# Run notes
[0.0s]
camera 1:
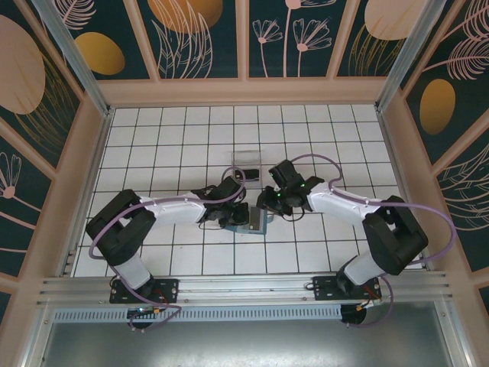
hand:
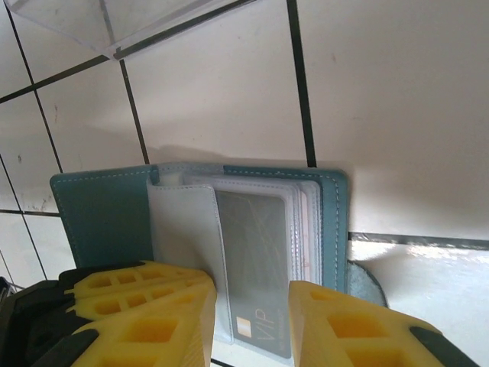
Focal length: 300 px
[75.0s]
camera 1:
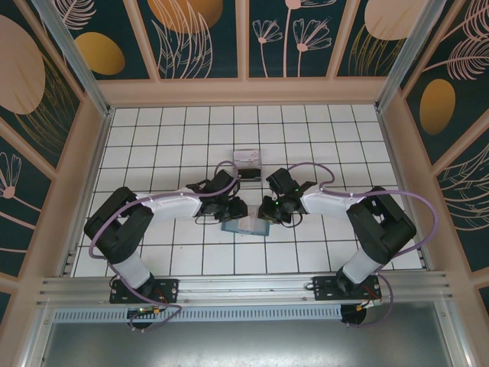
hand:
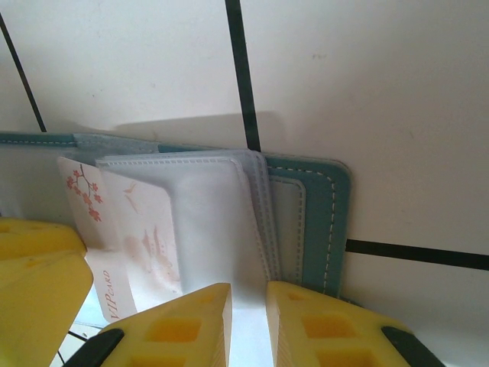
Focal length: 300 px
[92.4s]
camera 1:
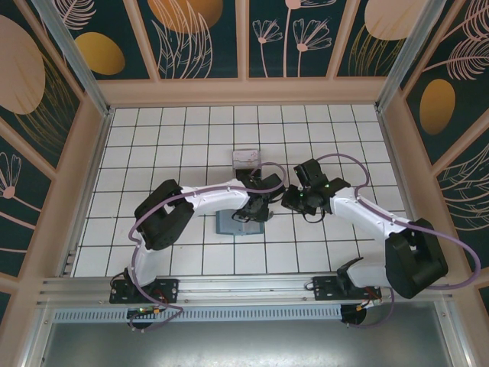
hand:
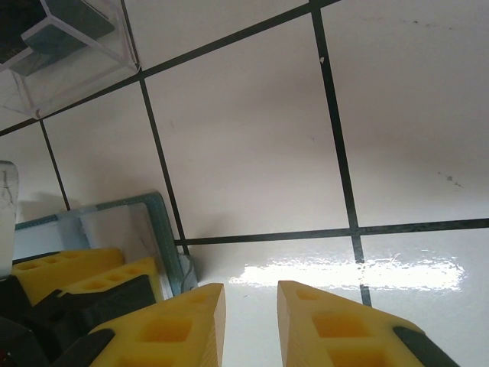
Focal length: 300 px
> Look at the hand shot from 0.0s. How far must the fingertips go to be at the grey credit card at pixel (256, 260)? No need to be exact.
2in.
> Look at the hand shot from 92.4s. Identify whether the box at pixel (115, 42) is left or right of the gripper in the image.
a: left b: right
a
